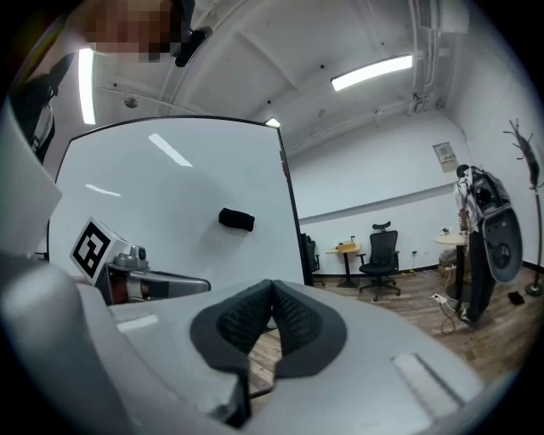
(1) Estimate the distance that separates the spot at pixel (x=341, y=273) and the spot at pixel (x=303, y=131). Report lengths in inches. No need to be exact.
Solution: 129 in
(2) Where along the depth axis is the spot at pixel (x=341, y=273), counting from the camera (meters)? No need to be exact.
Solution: 2.45 m
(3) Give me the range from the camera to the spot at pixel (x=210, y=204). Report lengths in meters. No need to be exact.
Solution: 0.42 m
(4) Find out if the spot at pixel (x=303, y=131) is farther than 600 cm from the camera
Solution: No
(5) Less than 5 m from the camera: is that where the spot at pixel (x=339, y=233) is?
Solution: Yes
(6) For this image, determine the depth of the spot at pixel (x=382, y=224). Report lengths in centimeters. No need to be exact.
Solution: 194 cm
